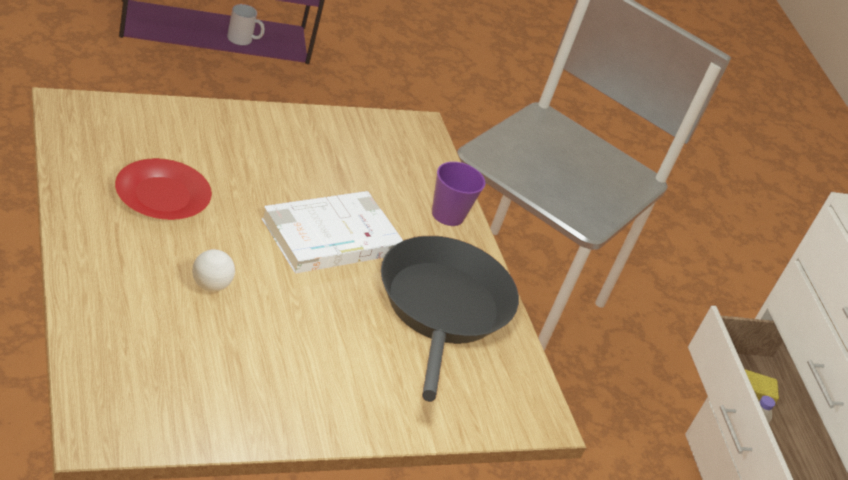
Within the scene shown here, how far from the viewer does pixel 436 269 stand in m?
2.144

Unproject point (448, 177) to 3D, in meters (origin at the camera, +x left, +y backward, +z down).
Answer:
(-0.045, -2.262, -0.114)

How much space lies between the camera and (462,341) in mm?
2011

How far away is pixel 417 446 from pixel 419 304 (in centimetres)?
30.4

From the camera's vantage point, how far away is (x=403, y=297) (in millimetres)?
2067

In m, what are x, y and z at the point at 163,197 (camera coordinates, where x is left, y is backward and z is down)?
(0.442, -2.099, -0.072)

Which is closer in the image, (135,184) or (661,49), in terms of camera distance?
(135,184)

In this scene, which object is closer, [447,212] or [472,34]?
[447,212]

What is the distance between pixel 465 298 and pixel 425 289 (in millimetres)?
71

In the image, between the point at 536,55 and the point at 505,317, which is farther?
the point at 536,55

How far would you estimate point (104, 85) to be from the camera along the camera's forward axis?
3678 mm

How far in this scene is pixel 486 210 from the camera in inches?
145.87

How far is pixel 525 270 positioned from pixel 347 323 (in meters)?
1.603

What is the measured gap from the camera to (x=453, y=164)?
224.9cm

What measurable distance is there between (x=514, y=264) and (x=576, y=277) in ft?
1.758

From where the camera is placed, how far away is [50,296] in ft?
6.128

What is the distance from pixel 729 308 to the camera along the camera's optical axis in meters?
3.654
